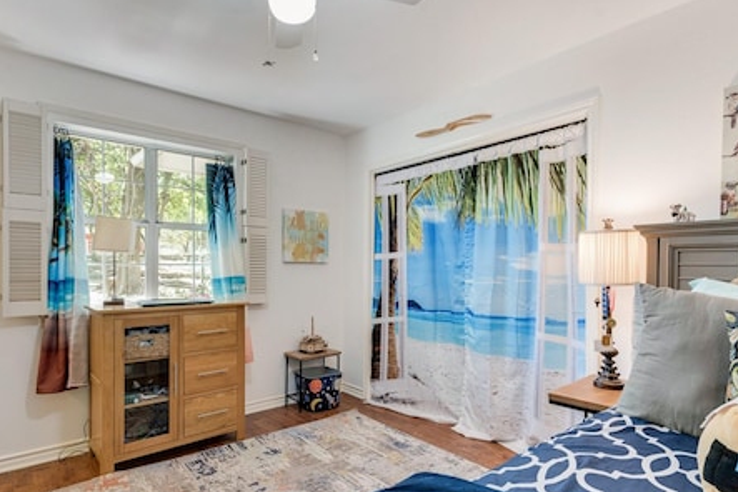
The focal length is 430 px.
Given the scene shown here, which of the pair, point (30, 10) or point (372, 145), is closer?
point (30, 10)

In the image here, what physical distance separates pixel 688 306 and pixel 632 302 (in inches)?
34.3

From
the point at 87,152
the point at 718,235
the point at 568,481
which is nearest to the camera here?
the point at 568,481

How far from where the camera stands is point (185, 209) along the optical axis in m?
3.29

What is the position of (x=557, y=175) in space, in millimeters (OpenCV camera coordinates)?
(1158, -424, 2704)

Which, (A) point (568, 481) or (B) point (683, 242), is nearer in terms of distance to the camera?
(A) point (568, 481)

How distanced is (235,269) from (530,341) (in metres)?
2.24

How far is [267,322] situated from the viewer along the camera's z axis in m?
3.63

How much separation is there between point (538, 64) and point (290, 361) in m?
2.96

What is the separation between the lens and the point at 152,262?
3120 millimetres

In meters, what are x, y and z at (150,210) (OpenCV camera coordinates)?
(-1.62, -0.25, 3.12)

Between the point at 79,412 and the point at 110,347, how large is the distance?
67 centimetres

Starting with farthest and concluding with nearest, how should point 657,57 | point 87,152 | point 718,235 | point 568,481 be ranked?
point 87,152 > point 657,57 > point 718,235 > point 568,481

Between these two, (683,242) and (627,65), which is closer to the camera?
(683,242)

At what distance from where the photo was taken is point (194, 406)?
2.72 meters

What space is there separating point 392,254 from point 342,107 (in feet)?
4.24

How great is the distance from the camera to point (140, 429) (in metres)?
2.54

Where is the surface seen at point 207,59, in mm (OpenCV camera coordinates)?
(-998, -1136, 2654)

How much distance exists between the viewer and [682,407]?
1.30m

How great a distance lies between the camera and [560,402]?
1962 mm

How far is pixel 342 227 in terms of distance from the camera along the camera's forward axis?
4.19m

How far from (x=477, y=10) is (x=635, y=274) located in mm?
1491

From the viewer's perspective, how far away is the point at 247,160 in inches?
137
